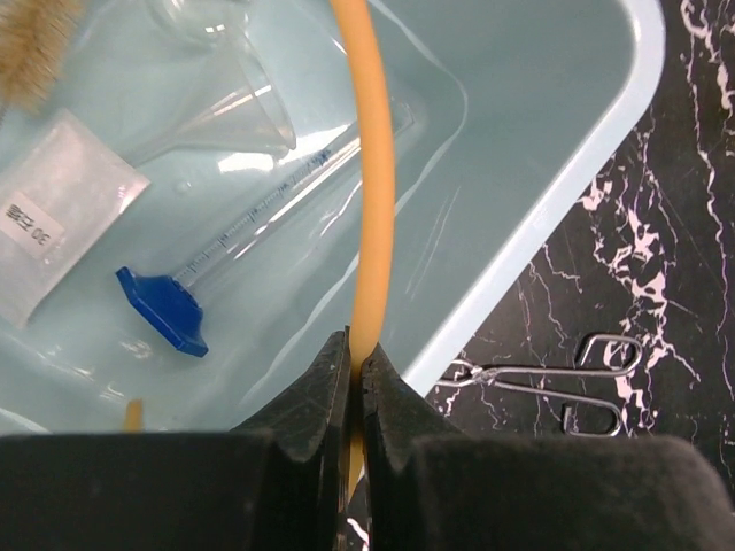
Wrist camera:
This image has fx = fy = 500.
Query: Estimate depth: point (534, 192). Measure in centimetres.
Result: approximately 15.7cm
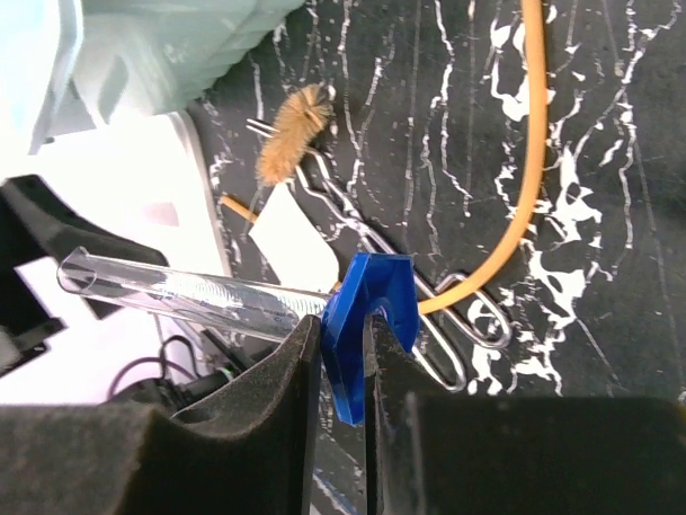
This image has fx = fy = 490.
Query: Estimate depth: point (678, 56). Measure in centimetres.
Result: approximately 15.8cm
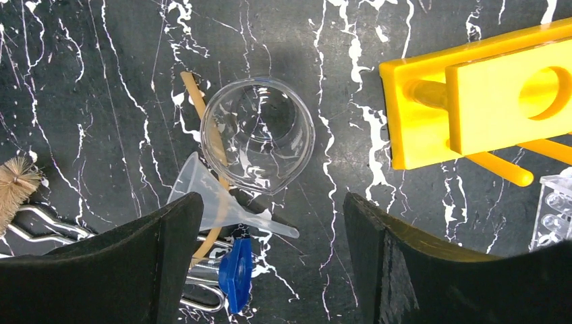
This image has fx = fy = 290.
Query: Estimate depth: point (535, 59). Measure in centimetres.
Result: approximately 11.4cm
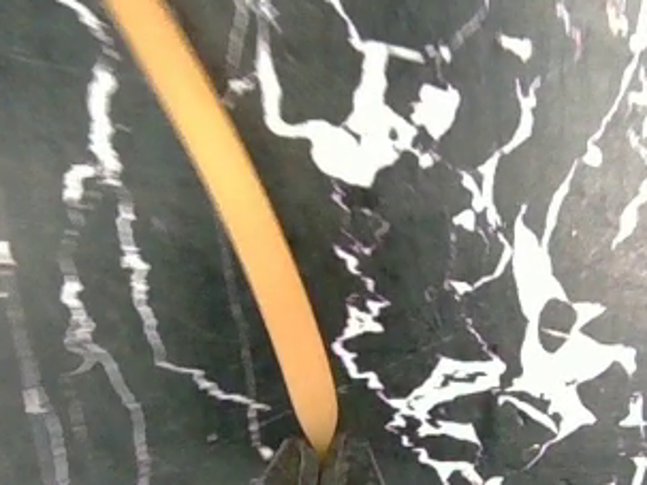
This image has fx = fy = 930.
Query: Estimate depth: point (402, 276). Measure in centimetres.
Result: approximately 15.7cm
